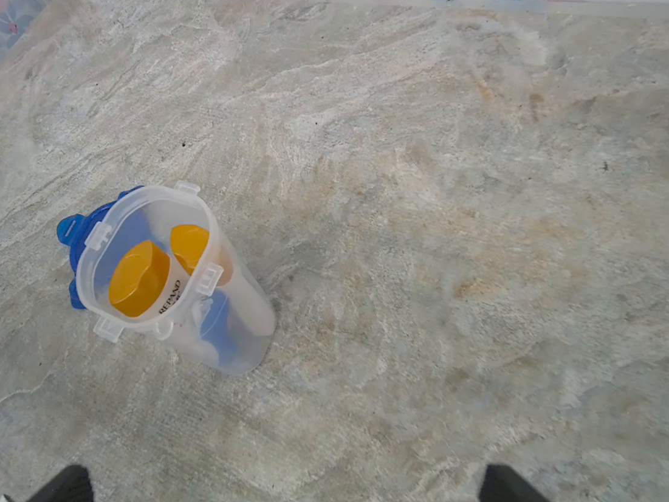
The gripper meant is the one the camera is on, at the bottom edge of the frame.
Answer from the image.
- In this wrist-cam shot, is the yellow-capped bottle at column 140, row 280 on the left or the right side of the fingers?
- left
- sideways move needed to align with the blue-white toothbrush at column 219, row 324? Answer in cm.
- 4.6 centimetres to the left
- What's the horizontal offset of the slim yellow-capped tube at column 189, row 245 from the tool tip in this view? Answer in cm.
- 6.4 centimetres to the left
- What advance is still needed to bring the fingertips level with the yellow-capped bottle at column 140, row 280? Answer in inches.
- approximately 5.7 inches
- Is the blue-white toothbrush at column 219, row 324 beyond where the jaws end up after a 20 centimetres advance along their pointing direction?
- no
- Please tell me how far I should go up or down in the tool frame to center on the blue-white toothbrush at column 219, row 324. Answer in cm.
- 5.5 centimetres down
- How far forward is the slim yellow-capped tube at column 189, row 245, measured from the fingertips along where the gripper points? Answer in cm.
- approximately 15.5 centimetres
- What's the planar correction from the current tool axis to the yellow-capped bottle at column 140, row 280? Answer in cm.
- 9.2 centimetres to the left, then 3.2 centimetres down
